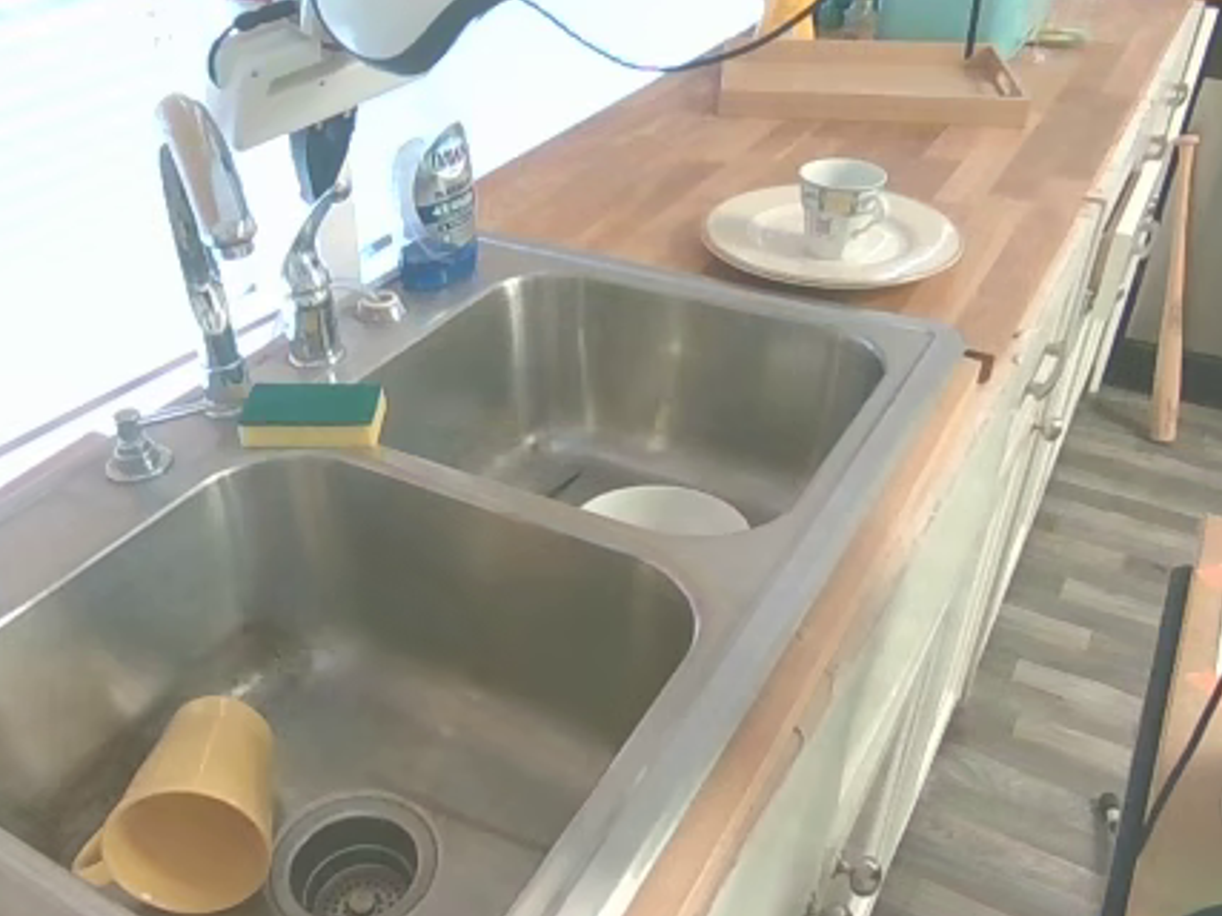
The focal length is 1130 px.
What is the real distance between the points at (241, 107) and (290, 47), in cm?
5.2
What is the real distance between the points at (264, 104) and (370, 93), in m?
0.103
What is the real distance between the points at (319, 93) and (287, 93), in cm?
3.1
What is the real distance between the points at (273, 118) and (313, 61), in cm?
4.8
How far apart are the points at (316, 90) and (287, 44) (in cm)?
5.2
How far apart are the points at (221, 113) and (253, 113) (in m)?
0.021
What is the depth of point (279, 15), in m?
0.750
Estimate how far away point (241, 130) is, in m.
0.780
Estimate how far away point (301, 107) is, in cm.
80.9
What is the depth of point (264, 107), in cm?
78.1
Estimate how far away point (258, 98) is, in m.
0.771
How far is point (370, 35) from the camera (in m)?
0.635
